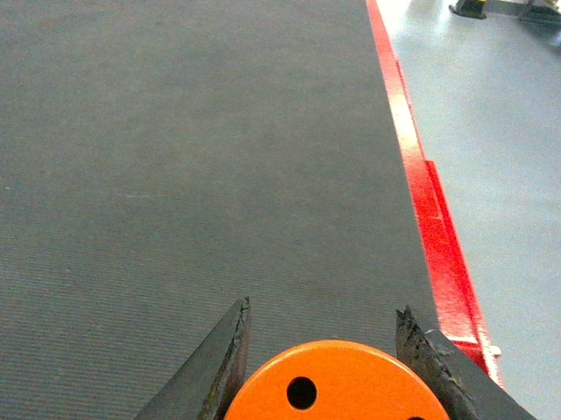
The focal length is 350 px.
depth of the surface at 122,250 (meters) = 0.278
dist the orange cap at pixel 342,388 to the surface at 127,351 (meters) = 0.206
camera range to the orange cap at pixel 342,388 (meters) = 0.065
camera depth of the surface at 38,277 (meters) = 0.256
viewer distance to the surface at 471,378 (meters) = 0.070
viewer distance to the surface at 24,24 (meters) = 0.533
